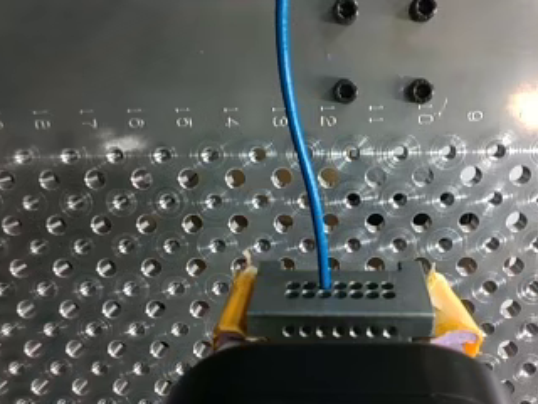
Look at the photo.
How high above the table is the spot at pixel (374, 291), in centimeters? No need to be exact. 10 cm.
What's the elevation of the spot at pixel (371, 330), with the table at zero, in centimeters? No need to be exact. 11 cm.
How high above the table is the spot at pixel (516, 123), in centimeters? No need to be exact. 0 cm.
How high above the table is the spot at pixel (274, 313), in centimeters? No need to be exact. 11 cm.
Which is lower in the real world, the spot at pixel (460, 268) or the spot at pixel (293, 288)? The spot at pixel (460, 268).
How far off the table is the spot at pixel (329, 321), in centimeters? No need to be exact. 11 cm.
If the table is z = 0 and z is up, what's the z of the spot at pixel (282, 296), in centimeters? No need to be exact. 10 cm.
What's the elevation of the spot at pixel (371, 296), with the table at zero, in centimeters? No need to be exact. 10 cm.
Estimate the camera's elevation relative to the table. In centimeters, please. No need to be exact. 21 cm.
